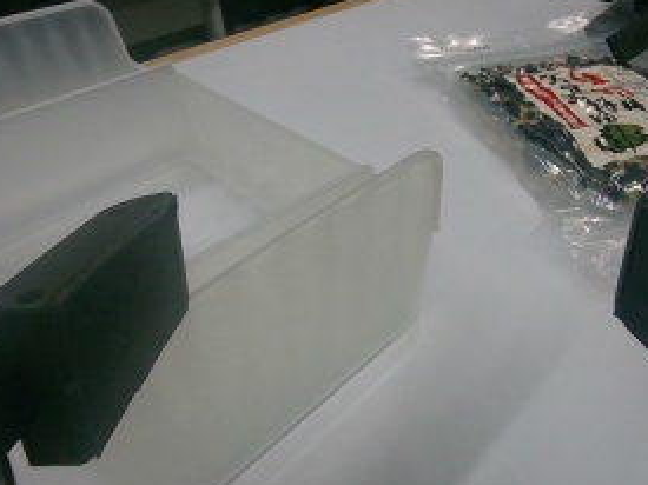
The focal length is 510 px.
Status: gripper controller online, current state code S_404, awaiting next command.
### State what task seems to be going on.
The gripper seems to be handling or approaching the translucent plastic container on the table.

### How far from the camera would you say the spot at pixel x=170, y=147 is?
12.5in from the camera.

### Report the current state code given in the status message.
S_404

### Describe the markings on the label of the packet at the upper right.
Red and black writing with a green leaf-like picture

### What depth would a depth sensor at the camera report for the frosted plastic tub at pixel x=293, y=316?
The frosted plastic tub at pixel x=293, y=316 sits about 5.6in away.

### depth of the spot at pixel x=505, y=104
I'd estimate 12.9in.

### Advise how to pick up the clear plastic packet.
Pinch it gently to avoid tearing the plastic

